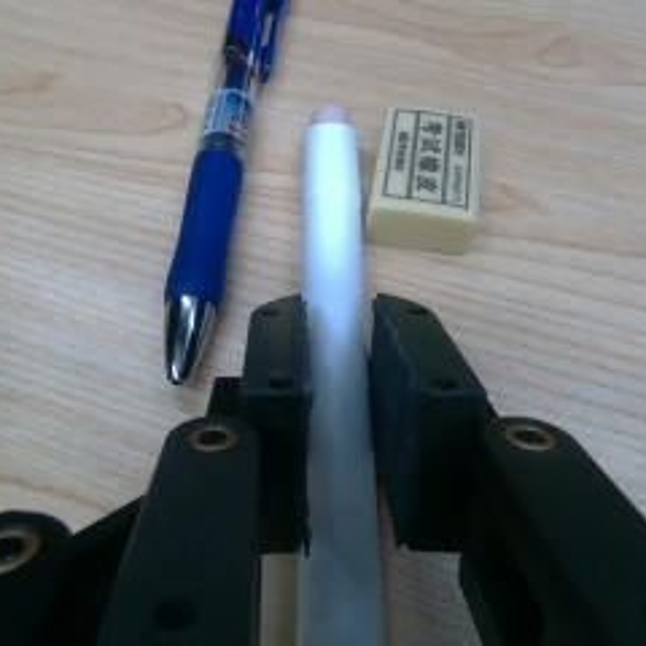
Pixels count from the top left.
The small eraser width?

2.2 centimeters

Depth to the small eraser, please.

12.3 centimeters

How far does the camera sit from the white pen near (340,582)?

7.7 centimeters

